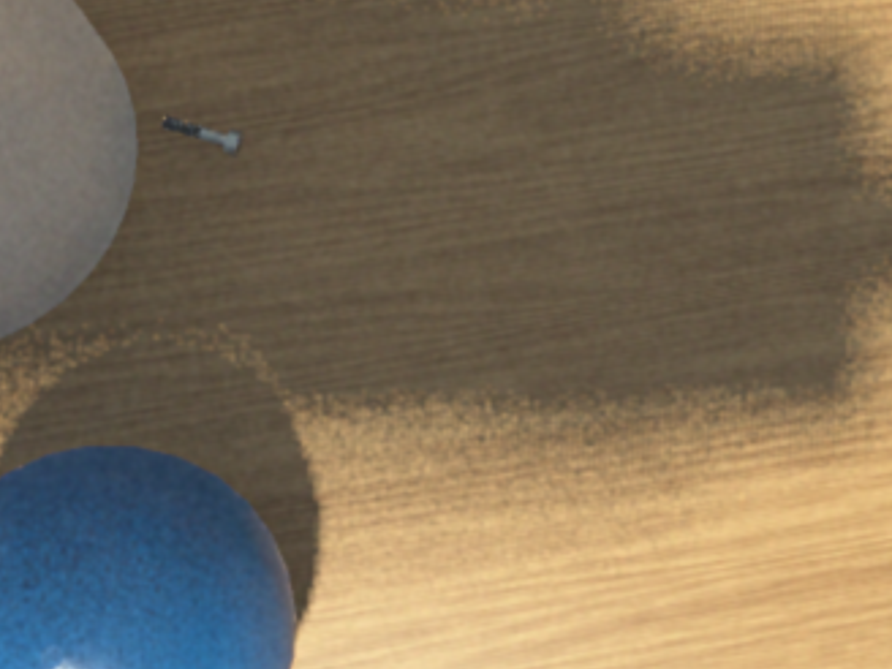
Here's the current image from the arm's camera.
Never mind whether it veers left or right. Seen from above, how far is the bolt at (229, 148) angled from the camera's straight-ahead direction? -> 75 degrees
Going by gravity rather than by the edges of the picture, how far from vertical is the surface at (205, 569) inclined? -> 41 degrees
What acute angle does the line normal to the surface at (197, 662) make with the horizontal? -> 53 degrees
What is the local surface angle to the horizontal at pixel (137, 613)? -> 23 degrees
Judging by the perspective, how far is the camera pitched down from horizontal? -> 83 degrees
